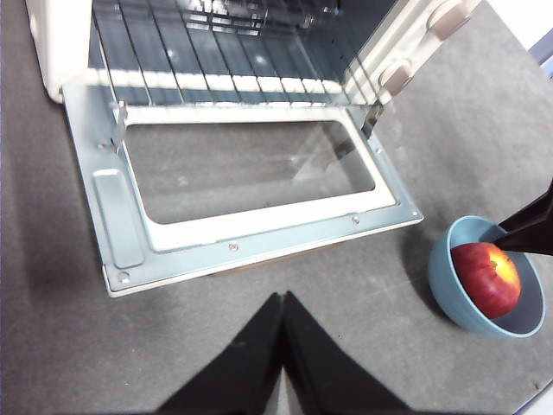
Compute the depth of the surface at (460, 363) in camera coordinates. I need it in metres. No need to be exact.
Its depth is about 0.38m.
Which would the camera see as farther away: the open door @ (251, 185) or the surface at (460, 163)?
That's the surface at (460, 163).
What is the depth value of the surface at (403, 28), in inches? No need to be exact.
Roughly 15in.
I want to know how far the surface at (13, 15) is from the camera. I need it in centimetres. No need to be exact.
I'd say 35cm.
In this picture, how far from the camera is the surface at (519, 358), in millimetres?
Maybe 415mm.
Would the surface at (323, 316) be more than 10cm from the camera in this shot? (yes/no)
Yes.
